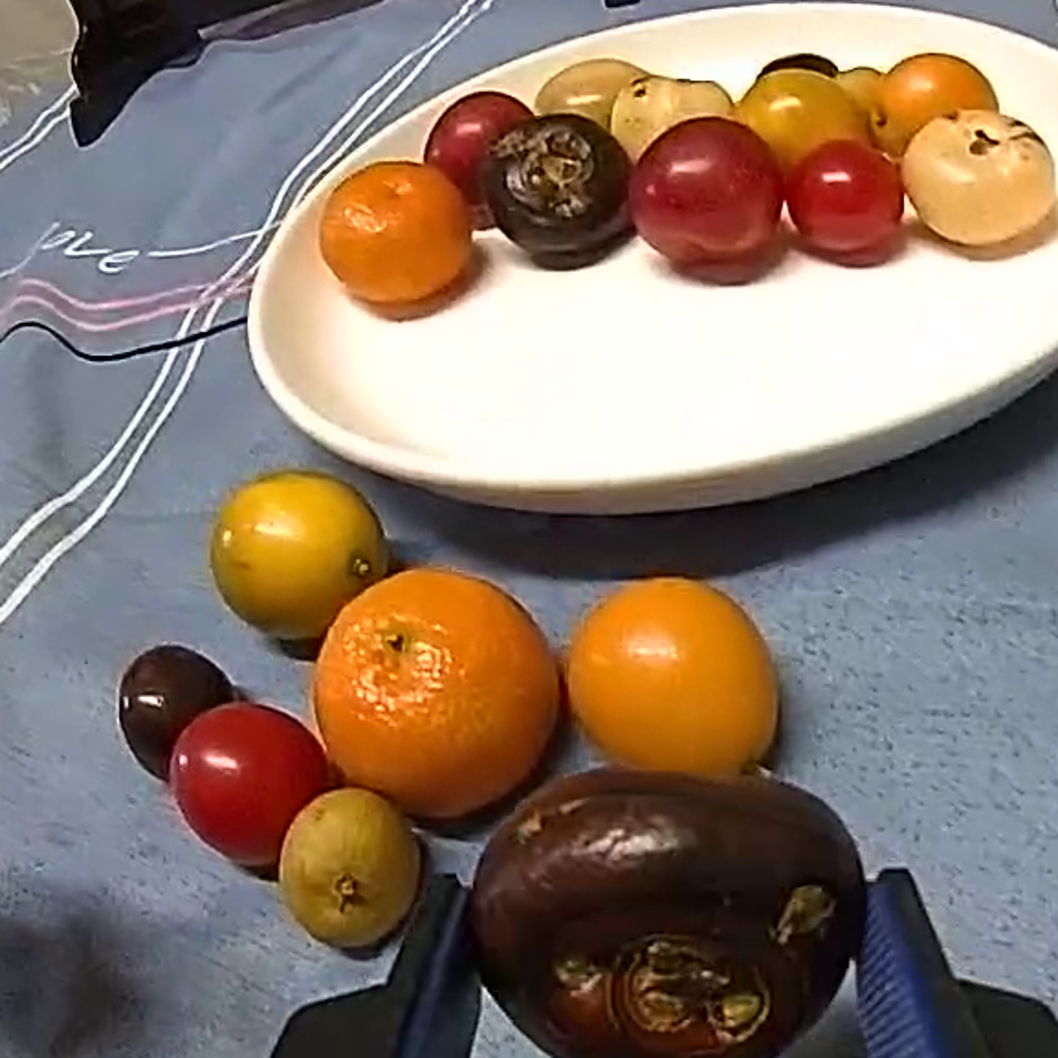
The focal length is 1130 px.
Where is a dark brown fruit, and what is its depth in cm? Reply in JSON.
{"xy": [672, 926], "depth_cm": 10.8}
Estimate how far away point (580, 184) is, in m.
0.31
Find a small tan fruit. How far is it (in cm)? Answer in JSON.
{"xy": [351, 866], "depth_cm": 18.7}
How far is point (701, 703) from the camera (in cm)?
18.8
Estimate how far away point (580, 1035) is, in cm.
11.3
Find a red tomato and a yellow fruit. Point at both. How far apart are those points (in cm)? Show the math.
Red tomato: at (244, 774), depth ≈ 19.9 cm
Yellow fruit: at (299, 554), depth ≈ 23.0 cm
Offset in the image plane ≈ 4.3 cm
Depth offset = 23.0 - 19.9 = 3.1 cm
Straight-line distance = √(offset in the image plane² + depth offset²) = √(4.3² + 3.1²) = 5.3 cm
